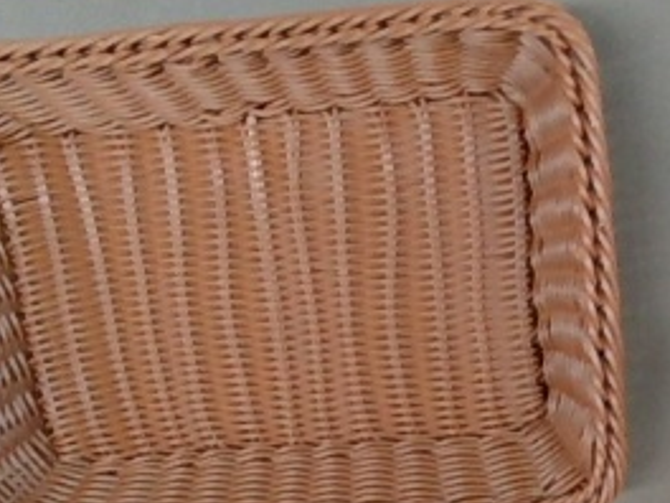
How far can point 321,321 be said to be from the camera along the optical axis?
1.712ft

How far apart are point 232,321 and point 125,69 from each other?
0.442 ft

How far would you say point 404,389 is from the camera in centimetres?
51.5

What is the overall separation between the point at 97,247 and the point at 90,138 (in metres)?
0.055

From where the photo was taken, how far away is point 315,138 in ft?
1.677

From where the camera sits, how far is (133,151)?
532 millimetres

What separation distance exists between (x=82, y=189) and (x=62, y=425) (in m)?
0.128

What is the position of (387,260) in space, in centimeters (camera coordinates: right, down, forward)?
(2.8, 0.5, 50.9)

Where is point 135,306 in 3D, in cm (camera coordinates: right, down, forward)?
(-10.2, 3.0, 54.0)

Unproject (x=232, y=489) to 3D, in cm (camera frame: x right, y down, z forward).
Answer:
(-5.3, 12.3, 51.5)

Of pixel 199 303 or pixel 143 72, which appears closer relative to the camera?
pixel 143 72

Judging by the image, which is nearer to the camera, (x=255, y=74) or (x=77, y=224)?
(x=255, y=74)

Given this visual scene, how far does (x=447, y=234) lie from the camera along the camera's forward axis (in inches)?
19.72

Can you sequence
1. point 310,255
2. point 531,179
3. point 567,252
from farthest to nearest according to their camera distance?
point 310,255, point 531,179, point 567,252

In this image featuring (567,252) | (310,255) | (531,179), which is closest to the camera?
(567,252)

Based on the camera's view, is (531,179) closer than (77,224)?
Yes

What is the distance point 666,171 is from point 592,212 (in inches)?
2.99

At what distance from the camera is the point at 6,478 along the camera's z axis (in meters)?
0.534

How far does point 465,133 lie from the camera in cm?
49.4

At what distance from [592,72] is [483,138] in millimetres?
80

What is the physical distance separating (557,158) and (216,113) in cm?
17.2

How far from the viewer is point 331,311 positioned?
0.520m

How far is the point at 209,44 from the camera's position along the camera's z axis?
463 mm
